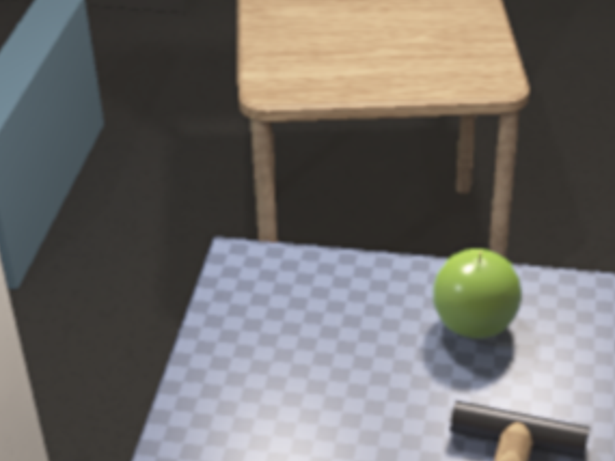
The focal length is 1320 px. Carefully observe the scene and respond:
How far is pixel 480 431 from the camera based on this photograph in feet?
3.40

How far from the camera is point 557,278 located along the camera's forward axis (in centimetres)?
120.6

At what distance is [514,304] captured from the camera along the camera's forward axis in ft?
3.65

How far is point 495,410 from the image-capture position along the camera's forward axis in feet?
3.41

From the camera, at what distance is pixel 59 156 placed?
2529 mm
